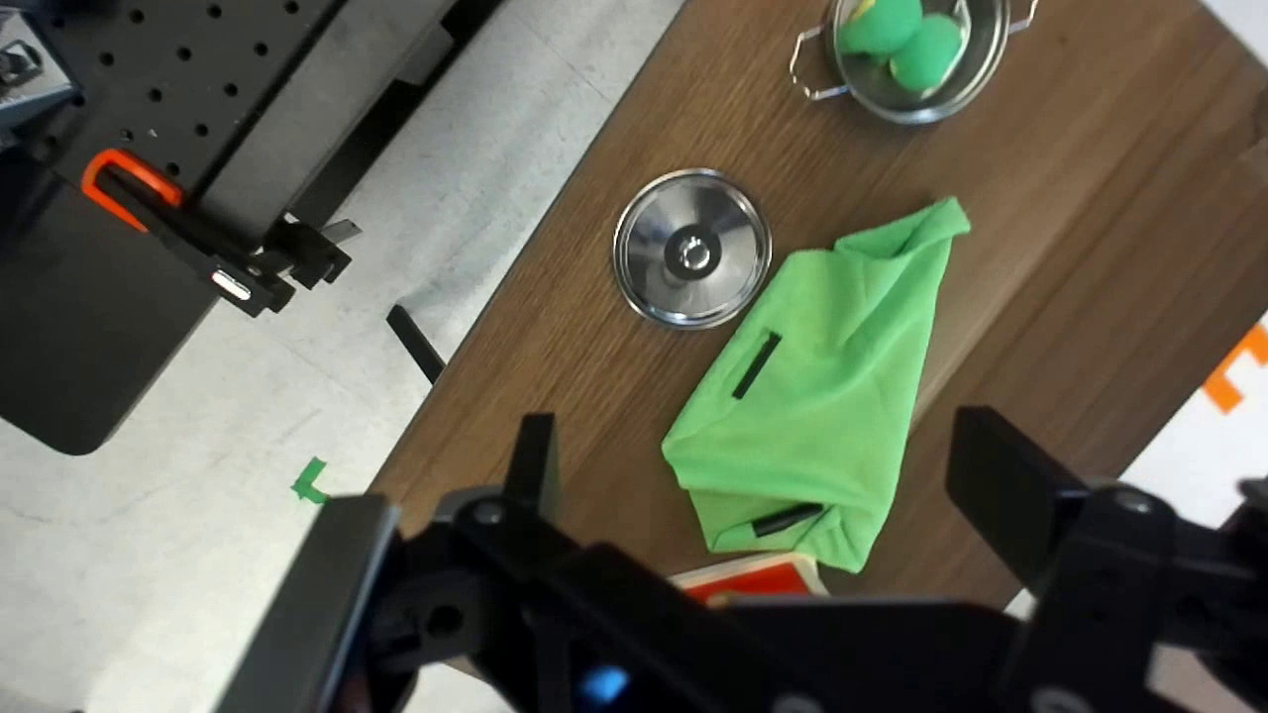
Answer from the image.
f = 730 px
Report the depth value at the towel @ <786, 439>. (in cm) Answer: 48.1
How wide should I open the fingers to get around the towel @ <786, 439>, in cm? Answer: 12.7
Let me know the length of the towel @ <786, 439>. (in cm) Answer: 22.5
